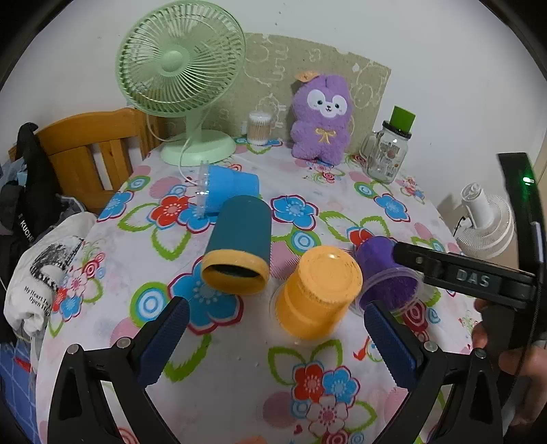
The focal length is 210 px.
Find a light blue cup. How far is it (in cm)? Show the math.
Location: (227, 188)
Endpoints: (198, 190), (259, 192)
Apparent size = sqrt((259 - 198)^2 + (192 - 190)^2) = 61 px
Physical size: about 7.8 cm
Distance from the camera = focal length * physical size / apparent size = 210 * 7.8 / 61 = 26.9 cm
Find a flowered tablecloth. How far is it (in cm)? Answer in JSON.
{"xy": [239, 383], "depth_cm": 15.4}
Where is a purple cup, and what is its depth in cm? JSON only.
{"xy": [386, 273], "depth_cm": 17.1}
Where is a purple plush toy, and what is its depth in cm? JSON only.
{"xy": [323, 118], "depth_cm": 38.3}
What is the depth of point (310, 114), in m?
0.387
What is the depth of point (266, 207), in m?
0.249
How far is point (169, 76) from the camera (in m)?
0.211
